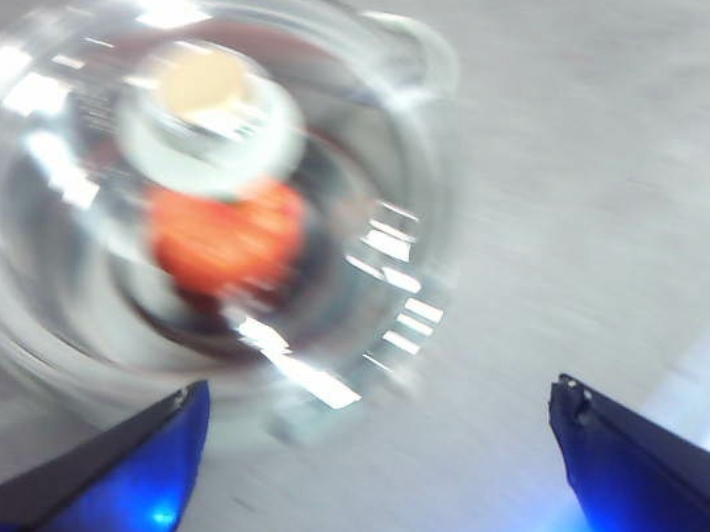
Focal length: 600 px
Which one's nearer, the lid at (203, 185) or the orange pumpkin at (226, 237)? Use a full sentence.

Between the lid at (203, 185) and the orange pumpkin at (226, 237), the lens is nearest to the lid.

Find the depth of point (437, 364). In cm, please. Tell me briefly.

The picture puts point (437, 364) at a depth of 41.4 cm.

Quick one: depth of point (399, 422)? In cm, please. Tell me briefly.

In camera coordinates, point (399, 422) has a depth of 39.4 cm.

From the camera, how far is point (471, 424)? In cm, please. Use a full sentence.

The distance from the camera to point (471, 424) comes out to 40.0 cm.

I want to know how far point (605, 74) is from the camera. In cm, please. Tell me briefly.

In camera coordinates, point (605, 74) has a depth of 53.7 cm.

